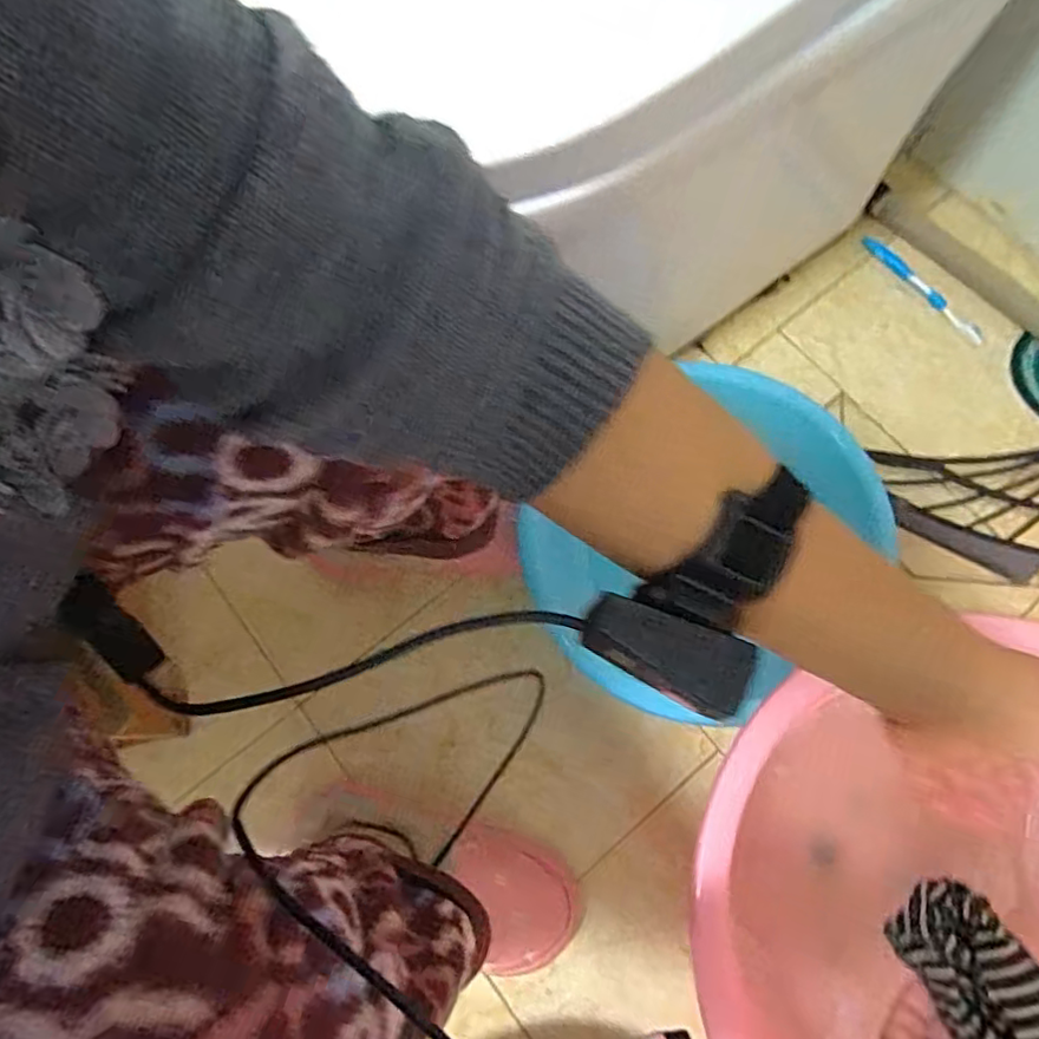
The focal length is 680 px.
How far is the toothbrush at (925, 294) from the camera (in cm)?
83.8
